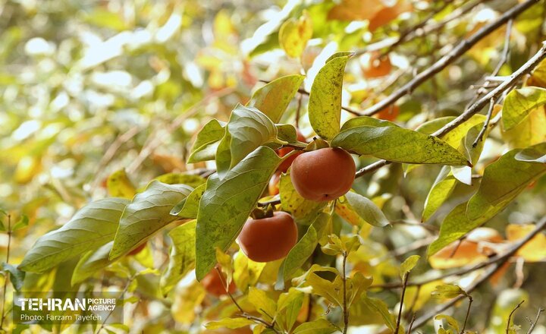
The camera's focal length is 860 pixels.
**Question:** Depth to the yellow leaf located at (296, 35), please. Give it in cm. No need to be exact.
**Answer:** The depth is 109cm.

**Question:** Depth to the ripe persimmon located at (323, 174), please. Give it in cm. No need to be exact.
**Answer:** The depth is 76cm.

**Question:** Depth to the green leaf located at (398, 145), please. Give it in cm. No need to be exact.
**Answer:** The depth is 76cm.

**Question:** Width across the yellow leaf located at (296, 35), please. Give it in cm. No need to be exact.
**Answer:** The yellow leaf located at (296, 35): about 4cm.

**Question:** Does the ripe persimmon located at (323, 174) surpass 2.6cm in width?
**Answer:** Yes

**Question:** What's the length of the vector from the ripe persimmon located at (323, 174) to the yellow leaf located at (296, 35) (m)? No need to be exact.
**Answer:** approx 0.37m

